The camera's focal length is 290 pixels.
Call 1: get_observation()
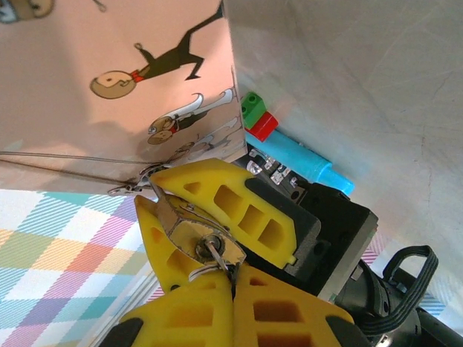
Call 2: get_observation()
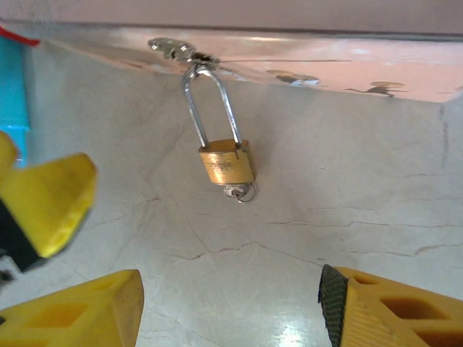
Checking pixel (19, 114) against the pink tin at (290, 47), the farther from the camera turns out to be pixel (19, 114).
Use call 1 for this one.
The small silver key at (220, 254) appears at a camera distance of 9.6 cm.
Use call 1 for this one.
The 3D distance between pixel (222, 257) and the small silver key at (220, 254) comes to 0.2 cm.
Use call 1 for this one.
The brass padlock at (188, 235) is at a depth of 9.3 cm.
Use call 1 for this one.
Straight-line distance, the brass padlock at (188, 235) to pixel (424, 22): 12.0 cm.
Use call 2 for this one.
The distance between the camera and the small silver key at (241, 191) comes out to 19.3 cm.
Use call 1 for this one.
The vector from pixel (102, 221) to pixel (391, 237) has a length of 60.4 cm.
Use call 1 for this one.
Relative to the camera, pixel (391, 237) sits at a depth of 45.5 cm.
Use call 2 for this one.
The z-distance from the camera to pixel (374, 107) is 16.0 cm.
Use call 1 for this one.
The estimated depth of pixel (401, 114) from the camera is 17.3 cm.
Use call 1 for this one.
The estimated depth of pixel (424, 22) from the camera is 11.4 cm.
